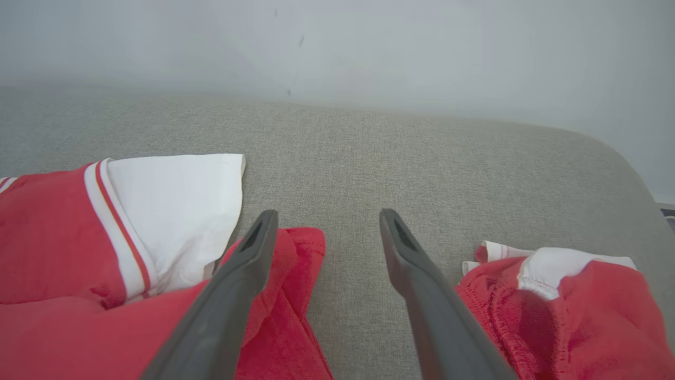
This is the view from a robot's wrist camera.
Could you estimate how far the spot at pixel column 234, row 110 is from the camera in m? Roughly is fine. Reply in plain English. About 0.31 m.
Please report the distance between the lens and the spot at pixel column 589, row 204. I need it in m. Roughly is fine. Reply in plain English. 0.26 m or so.
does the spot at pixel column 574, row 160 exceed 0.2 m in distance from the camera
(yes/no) yes
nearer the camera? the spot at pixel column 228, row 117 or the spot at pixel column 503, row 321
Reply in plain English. The spot at pixel column 503, row 321 is the nearer one.
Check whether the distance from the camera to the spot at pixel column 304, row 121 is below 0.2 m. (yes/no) no
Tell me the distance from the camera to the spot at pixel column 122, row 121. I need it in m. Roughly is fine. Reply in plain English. 0.28 m, roughly.
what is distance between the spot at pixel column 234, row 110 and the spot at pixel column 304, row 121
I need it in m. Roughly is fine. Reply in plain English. About 0.08 m, straight-line.
